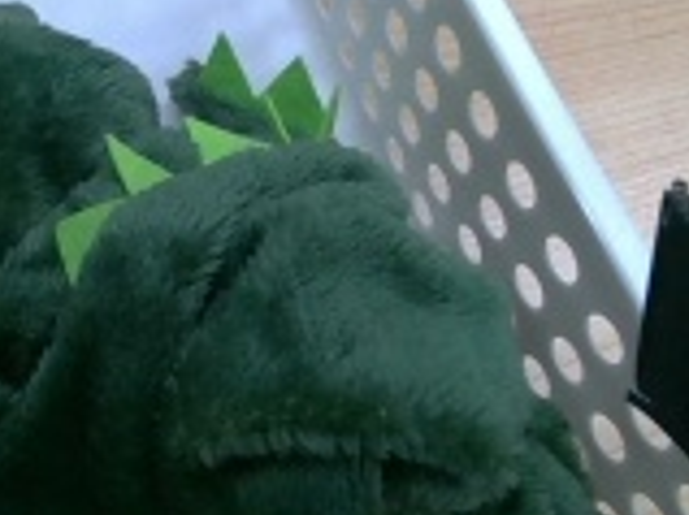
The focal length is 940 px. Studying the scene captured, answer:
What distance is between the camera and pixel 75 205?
140 millimetres

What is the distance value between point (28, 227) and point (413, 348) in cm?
6.6

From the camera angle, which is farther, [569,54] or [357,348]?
[569,54]

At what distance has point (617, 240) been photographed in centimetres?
14.8

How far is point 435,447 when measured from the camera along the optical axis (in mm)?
119

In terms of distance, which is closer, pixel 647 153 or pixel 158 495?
pixel 158 495

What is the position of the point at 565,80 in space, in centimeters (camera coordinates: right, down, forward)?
(5.4, -4.5, 24.3)

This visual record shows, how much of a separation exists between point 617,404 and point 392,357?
57mm

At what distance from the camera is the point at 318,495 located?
0.386 feet

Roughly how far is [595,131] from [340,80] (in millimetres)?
64

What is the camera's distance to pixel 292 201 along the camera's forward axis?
12.7cm

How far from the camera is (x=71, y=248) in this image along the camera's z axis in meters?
0.134

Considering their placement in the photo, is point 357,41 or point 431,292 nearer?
point 431,292

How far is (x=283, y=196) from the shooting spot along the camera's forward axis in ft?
0.418

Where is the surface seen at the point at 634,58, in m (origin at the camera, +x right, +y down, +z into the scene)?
(0.071, -0.050, 0.247)

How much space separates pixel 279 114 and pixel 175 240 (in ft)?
0.224

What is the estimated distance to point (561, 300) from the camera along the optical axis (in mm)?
167

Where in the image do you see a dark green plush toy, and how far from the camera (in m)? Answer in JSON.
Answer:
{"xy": [253, 391], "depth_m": 0.111}
